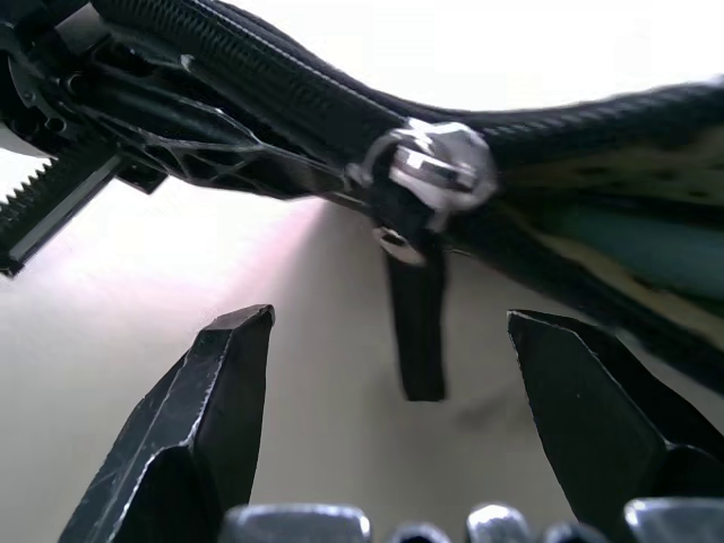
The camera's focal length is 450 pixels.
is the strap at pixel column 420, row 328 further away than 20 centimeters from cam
no
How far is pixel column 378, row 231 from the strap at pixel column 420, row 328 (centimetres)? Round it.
2 centimeters
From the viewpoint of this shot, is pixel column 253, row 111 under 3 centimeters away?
no
